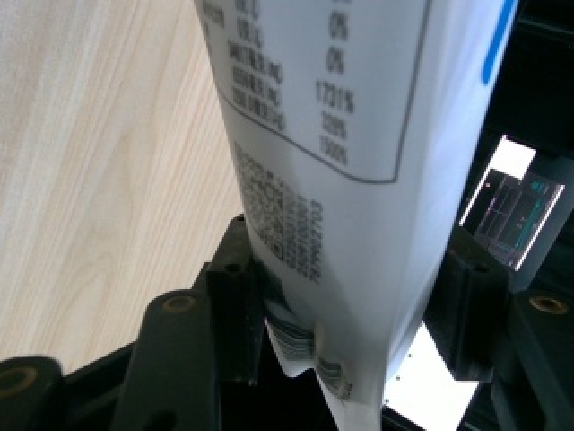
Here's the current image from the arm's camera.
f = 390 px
Depth order question: does the lit screen at <512, 211> come after the printed pouch at <329, 108> going away from the camera? Yes or no? Answer: yes
Which is further off, the surface at <29, 112> or the surface at <124, 291>? Answer: the surface at <124, 291>
i need the depth for the surface at <70, 40> Answer: 16.8 cm
What is the distance between the camera and the surface at <0, 29>? Answer: 14.5 cm
Is the surface at <567, 316> farther from the camera than the surface at <133, 311>? Yes or no? Answer: no
